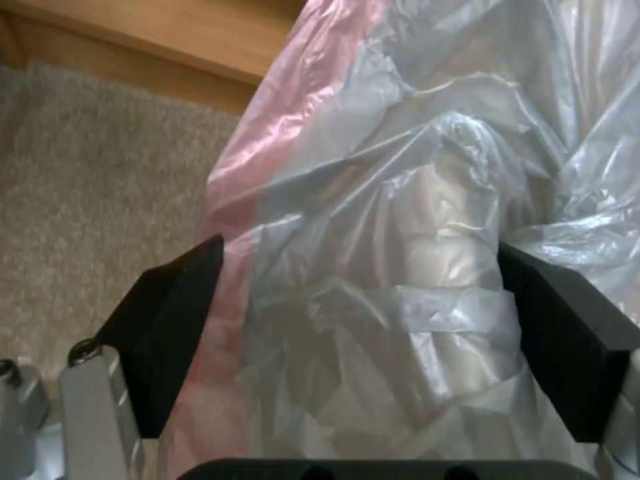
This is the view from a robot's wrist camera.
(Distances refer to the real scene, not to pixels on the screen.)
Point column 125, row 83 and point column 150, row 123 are 46 mm apart.
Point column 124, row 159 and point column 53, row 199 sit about 71 mm from each other.
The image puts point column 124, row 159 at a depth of 353 mm.
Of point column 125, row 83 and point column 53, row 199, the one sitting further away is point column 125, row 83.
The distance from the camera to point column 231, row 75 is 365 mm.
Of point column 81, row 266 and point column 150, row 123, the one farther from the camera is point column 150, row 123.
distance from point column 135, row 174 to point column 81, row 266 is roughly 88 mm
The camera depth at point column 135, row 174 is 352 mm.
